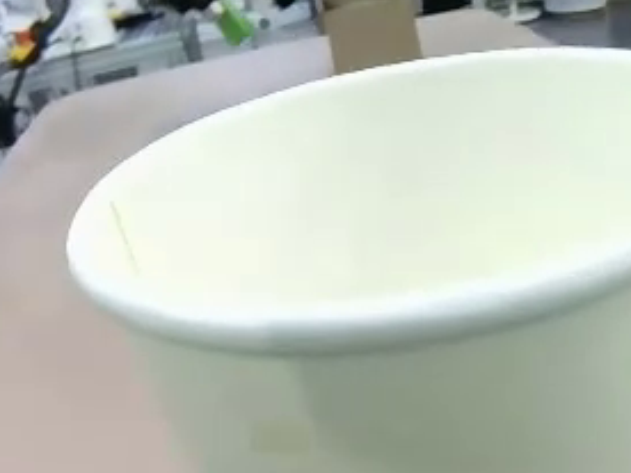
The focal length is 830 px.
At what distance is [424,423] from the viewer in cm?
7.2

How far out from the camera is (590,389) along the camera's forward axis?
71 millimetres

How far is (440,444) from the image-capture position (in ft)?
0.237

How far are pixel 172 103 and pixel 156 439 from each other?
610mm

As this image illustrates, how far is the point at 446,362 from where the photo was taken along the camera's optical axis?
69 mm

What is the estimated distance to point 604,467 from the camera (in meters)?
0.075

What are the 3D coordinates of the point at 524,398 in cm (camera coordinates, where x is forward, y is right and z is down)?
(7.0, 1.8, 1.4)

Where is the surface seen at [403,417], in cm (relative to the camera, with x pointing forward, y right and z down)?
(7.2, 0.7, 1.6)

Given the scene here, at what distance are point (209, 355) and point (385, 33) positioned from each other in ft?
2.272

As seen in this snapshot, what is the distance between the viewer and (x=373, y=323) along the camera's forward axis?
6.9cm

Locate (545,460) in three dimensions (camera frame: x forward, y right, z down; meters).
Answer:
(0.073, 0.021, 0.021)

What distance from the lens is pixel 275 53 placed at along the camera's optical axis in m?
1.045

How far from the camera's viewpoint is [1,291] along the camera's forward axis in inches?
21.14

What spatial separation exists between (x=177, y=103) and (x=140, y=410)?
58.0 cm

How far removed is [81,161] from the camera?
783 mm
